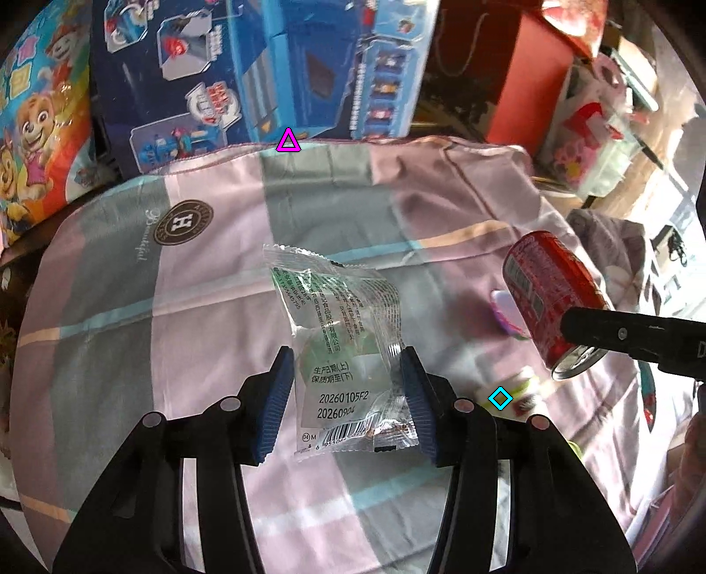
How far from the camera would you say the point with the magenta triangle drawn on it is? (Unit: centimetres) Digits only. 31.3
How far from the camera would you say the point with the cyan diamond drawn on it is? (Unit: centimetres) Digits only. 16.0
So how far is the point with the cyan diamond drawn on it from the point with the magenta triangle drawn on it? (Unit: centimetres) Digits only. 36.3
